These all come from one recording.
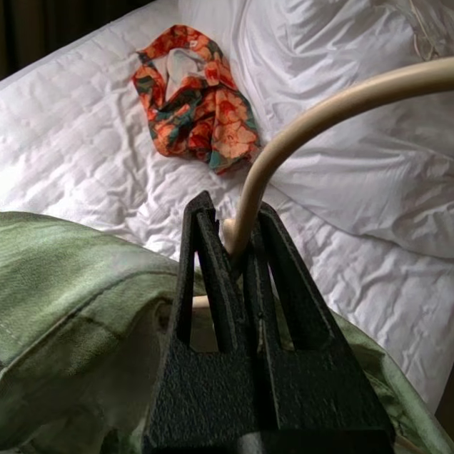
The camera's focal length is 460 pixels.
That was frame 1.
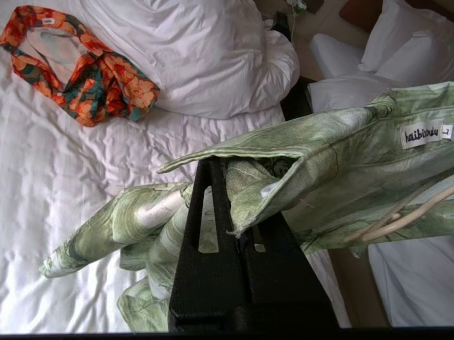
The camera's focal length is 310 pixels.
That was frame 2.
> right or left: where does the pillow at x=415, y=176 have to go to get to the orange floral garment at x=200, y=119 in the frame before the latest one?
left
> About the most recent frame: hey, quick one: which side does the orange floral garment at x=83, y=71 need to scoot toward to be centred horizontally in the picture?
right
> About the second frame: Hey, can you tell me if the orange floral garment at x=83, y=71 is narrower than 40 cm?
yes
